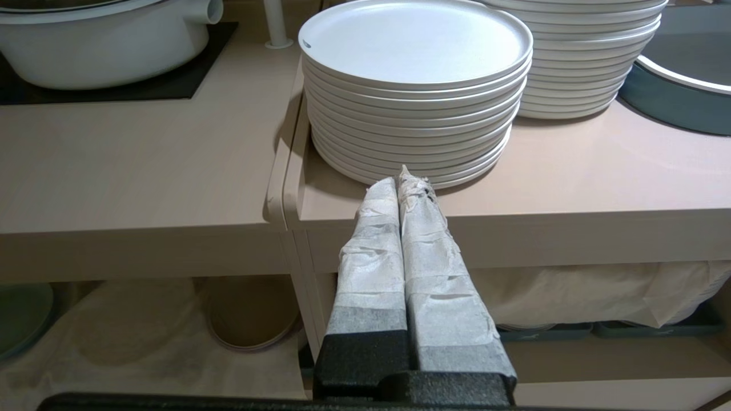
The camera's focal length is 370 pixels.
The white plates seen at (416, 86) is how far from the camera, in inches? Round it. roughly 12 in
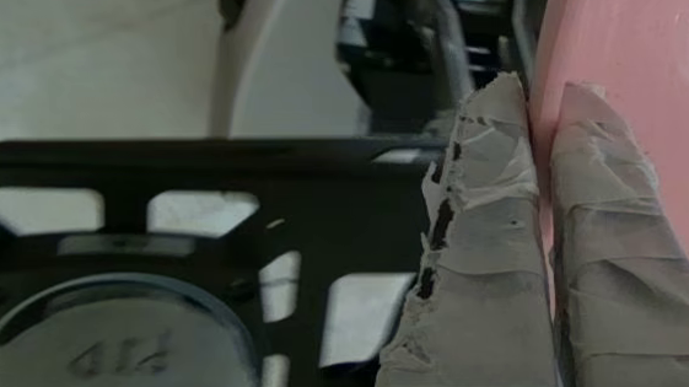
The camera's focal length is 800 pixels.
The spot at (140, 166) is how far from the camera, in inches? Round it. roughly 11 in
